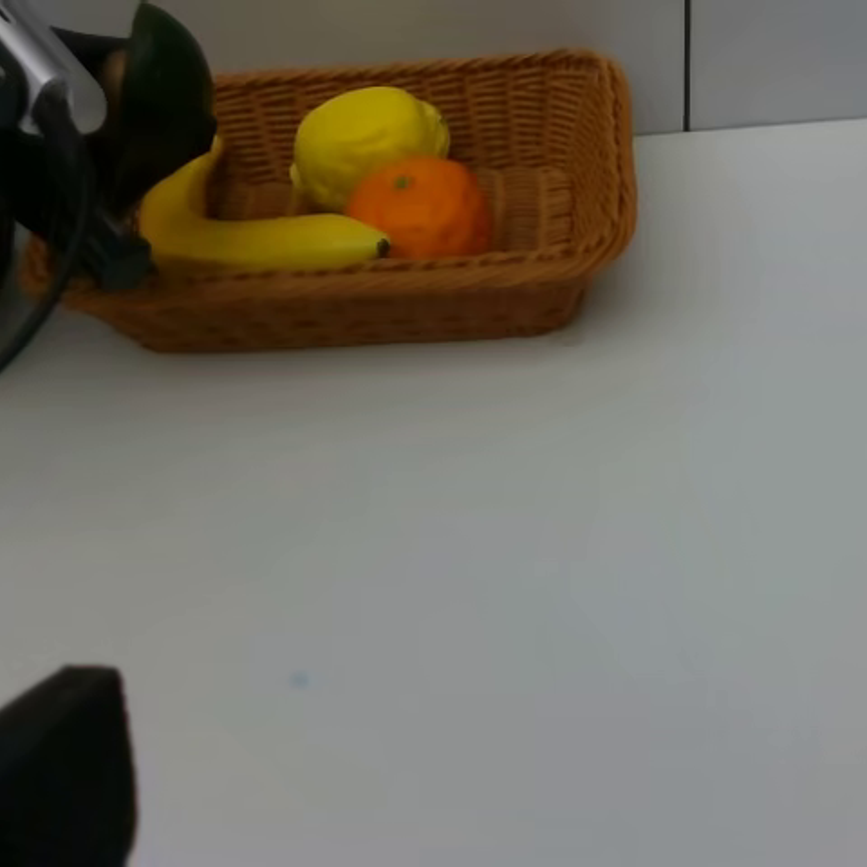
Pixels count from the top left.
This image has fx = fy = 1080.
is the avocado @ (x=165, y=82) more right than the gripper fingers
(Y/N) N
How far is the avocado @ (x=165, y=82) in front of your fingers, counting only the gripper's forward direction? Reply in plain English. Along the gripper's pointing direction, the avocado @ (x=165, y=82) lies ahead of the fingertips by 371 mm.
